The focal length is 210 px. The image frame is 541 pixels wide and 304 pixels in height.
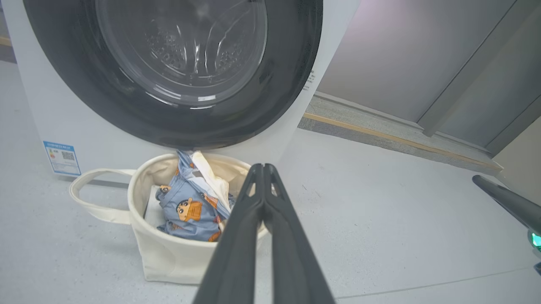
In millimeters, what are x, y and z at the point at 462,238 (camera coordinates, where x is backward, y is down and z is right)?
(-918, 424, 897)

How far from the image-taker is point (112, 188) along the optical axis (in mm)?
598

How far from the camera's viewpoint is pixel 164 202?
410mm

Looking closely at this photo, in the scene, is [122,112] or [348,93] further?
[348,93]

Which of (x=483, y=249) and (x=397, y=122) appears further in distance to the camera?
(x=397, y=122)

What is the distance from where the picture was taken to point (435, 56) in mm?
1382

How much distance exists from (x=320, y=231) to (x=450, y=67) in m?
1.605

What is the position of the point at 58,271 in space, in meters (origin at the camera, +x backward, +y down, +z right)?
(-0.413, 0.265, -0.452)

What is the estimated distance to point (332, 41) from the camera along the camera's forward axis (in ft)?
1.368

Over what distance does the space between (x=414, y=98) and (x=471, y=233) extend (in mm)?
1026

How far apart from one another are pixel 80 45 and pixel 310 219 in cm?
75.7

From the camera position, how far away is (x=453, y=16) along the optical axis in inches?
48.12

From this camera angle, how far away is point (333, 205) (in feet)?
2.741

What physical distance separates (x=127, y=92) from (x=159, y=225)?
0.280 meters

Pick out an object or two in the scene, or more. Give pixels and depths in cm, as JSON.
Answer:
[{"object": "washing machine door", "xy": [296, 63], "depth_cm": 39.2}, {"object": "cream basket", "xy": [168, 257], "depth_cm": 39.9}, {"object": "light-blue printed clothes", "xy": [186, 211], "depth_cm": 40.8}]

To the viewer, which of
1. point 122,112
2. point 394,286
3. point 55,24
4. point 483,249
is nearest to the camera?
point 55,24

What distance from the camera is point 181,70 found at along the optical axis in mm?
432

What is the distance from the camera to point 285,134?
1.827 feet
